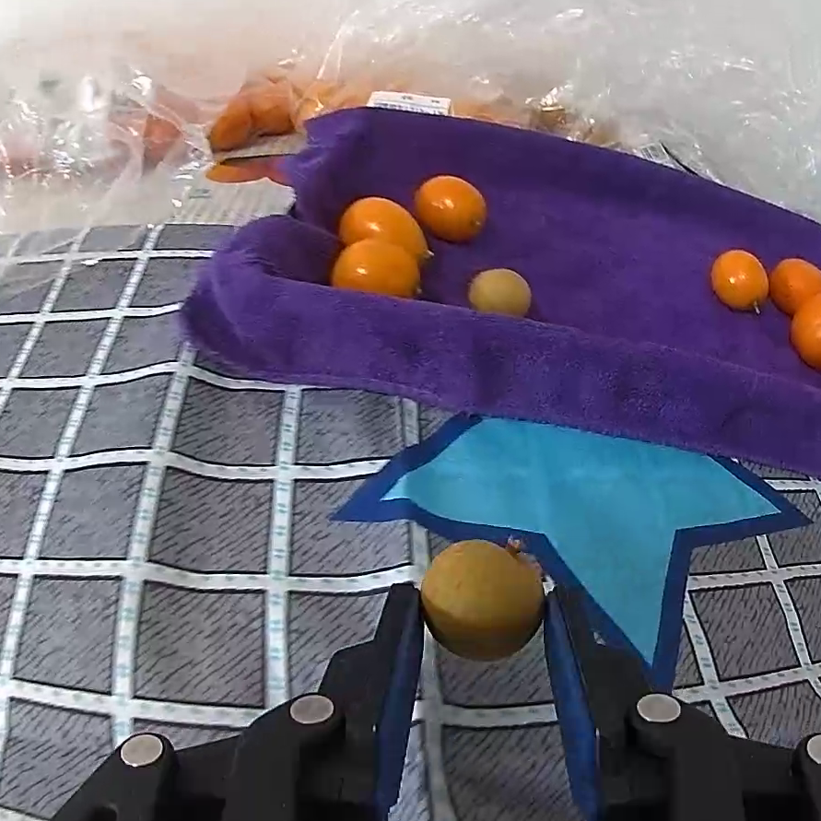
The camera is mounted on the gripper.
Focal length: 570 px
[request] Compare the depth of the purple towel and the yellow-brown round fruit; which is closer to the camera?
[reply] The yellow-brown round fruit is the nearer one.
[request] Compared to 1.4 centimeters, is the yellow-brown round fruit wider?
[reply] yes
